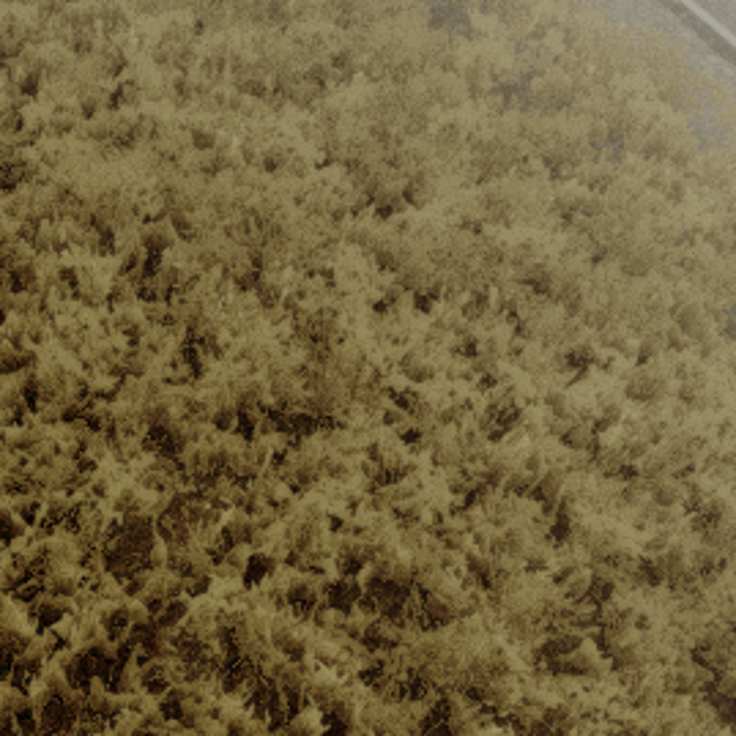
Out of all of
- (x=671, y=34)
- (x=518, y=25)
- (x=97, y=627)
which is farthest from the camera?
(x=671, y=34)

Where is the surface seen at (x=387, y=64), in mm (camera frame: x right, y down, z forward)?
(182, -3066, 8507)

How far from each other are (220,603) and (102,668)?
69 centimetres

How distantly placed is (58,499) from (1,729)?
1109 mm

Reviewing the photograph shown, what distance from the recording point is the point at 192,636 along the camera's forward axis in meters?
4.89

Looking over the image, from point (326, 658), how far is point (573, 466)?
7.35 ft

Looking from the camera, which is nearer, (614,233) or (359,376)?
(359,376)

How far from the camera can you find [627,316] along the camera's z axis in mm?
6989

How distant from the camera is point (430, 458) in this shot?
5844 mm

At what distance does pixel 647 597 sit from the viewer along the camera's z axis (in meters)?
5.38

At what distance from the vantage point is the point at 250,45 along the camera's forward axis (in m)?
7.43

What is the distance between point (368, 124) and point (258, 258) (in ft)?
6.50

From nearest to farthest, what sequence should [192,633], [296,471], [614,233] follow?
[192,633]
[296,471]
[614,233]

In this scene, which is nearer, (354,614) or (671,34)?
(354,614)

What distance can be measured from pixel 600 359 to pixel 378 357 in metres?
2.05

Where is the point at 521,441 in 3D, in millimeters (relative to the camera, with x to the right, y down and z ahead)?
(978, 446, 5931)

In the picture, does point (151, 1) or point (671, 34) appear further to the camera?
point (671, 34)

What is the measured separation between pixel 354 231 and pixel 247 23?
235cm

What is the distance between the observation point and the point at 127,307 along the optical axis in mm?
5702

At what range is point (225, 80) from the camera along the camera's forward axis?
7.34 metres

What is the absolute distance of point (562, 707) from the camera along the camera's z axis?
511cm

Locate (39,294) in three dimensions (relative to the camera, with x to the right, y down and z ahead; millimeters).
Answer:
(-2203, -506, 5677)

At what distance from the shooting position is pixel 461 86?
823 cm
